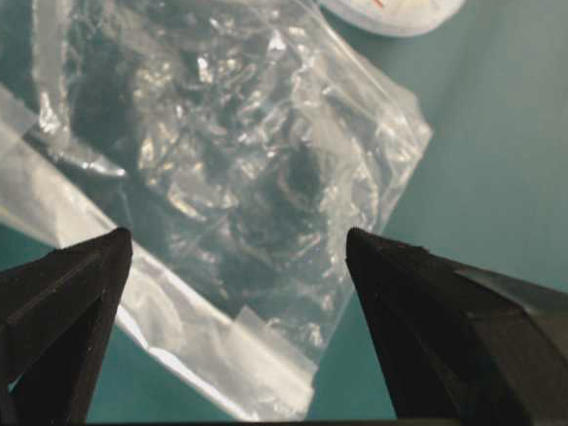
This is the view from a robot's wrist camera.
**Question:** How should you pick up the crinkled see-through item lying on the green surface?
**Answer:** Pinch a raised fold or edge gently.

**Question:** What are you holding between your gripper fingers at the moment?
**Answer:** Nothing appears to be gripped.

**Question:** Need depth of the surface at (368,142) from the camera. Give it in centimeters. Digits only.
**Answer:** 33.9

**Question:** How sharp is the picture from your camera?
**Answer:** The picture is somewhat soft and slightly blurry.

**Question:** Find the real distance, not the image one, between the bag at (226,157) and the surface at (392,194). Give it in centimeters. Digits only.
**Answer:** 10.1

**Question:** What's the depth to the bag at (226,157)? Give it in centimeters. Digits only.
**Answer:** 29.0

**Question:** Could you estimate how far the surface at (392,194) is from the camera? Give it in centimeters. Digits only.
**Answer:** 34.0

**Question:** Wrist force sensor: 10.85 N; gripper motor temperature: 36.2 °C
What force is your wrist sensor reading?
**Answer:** 10.85 N

